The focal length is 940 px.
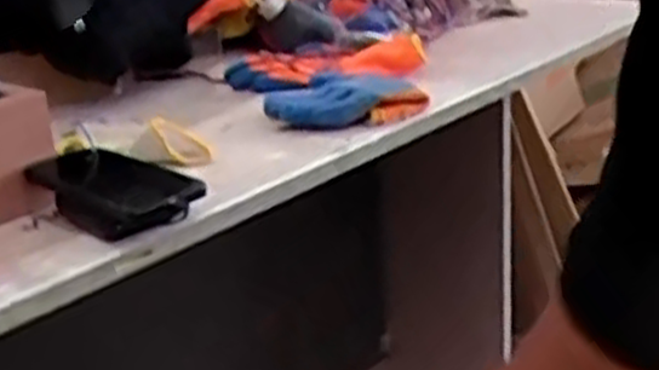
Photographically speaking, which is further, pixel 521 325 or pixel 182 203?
pixel 521 325

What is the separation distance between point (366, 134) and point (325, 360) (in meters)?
0.647

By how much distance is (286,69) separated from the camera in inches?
44.81

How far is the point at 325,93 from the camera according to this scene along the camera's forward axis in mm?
1013

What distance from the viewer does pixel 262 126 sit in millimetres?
997

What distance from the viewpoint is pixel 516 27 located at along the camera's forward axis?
1420 millimetres

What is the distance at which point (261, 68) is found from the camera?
114.2 cm

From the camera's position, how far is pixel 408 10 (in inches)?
52.97

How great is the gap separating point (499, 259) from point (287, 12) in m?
0.581

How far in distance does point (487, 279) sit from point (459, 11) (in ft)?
1.548

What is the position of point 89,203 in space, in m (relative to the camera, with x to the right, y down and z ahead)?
(-0.192, 0.015, 0.743)

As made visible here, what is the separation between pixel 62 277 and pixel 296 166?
10.50 inches

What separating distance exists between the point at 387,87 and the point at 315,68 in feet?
0.554

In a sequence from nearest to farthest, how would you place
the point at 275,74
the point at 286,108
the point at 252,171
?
1. the point at 252,171
2. the point at 286,108
3. the point at 275,74

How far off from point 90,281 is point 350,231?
63.3 centimetres

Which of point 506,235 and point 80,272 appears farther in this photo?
point 506,235

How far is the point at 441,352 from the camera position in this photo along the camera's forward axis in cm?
164.1

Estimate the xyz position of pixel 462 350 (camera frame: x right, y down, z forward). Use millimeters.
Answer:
(230, 288, 1653)

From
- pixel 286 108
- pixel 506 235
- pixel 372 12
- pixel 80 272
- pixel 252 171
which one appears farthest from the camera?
pixel 506 235

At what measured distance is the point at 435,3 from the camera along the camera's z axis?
4.584 feet

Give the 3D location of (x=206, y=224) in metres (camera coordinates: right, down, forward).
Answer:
(-0.101, 0.032, 0.769)

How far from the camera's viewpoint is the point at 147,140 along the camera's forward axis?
2.917 feet
